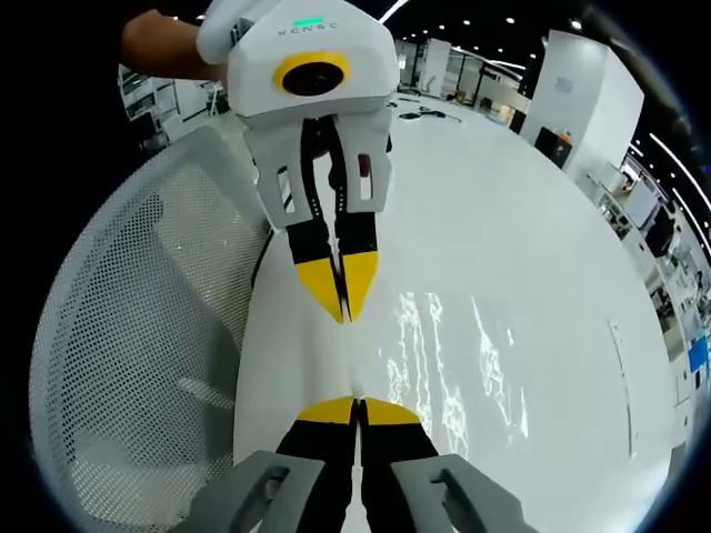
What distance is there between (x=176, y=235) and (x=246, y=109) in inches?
6.50

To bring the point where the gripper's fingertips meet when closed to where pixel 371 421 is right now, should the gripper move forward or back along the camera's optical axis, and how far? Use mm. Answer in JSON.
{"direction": "back", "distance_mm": 41}

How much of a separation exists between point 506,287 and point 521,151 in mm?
953

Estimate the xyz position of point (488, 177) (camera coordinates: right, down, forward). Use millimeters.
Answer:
(317, -263, 456)

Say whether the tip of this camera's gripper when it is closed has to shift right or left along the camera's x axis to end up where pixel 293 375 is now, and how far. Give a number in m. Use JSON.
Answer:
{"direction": "left", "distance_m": 0.065}

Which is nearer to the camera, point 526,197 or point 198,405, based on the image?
point 198,405

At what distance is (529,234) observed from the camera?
343mm

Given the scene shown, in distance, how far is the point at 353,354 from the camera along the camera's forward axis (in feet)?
0.671

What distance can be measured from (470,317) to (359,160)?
7.82 inches

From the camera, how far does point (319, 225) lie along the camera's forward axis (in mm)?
134

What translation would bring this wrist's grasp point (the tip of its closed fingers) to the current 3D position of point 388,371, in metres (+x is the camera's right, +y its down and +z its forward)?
(0.017, 0.019, 0.070)

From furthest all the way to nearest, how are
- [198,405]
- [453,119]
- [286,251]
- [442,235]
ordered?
[453,119] → [442,235] → [286,251] → [198,405]

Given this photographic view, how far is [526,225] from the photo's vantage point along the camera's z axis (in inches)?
14.11

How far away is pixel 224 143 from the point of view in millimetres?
230

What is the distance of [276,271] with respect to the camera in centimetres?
24.8

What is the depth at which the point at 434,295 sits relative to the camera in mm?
247

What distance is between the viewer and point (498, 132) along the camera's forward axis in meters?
0.871

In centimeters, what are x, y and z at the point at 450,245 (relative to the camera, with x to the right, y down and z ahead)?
(12.7, -5.5, 29.5)

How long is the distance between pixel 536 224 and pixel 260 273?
50.5cm

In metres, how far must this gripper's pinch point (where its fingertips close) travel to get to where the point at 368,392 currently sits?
0.067

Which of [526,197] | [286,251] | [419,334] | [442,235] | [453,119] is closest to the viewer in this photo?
[419,334]

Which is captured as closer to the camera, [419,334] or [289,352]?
[289,352]

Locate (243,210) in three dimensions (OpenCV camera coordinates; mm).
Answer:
(-142, -97, 265)

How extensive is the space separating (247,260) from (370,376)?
191 mm

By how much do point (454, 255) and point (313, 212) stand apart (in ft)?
0.712

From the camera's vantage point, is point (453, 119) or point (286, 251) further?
point (453, 119)

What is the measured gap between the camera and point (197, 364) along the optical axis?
17.1 centimetres
